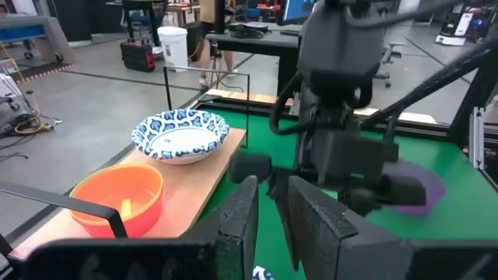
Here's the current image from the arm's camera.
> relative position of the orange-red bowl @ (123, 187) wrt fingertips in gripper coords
0.206 metres left, 0.139 metres down, 0.239 metres forward
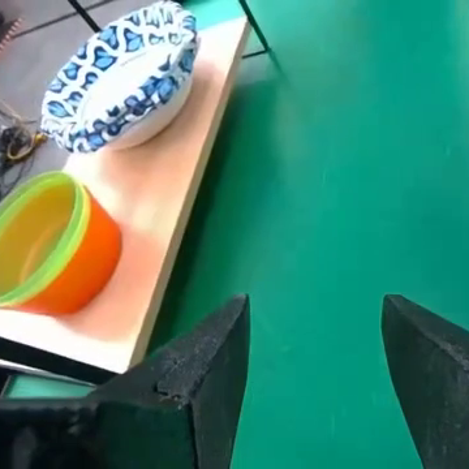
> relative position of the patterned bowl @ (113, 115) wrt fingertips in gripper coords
0.150 metres left, 0.032 metres up, 0.272 metres forward
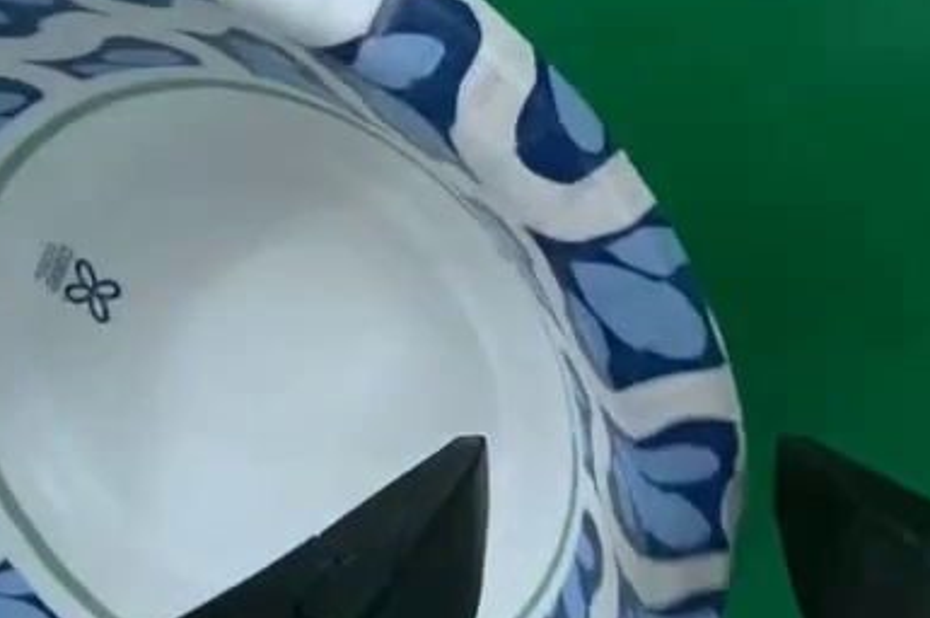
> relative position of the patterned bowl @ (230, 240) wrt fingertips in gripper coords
0.071 metres left, 0.023 metres up, 0.044 metres forward
